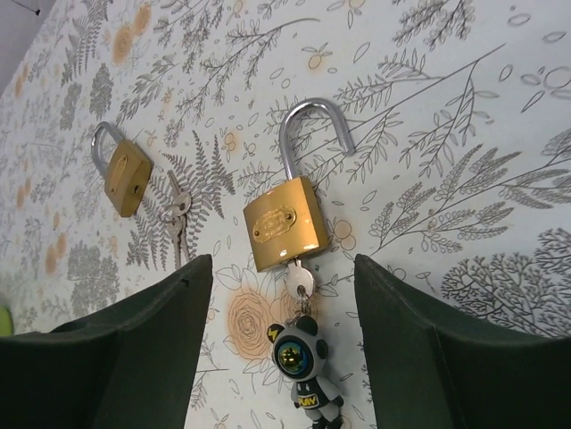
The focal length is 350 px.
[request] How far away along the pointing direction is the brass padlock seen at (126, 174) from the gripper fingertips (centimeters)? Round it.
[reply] 14 centimeters from the fingertips.
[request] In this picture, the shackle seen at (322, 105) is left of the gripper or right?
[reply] Pretty sure it's right.
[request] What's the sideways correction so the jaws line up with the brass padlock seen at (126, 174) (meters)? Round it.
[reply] It's 0.14 meters left.
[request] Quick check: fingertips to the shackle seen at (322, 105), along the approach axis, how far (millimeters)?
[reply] 88 millimeters forward.
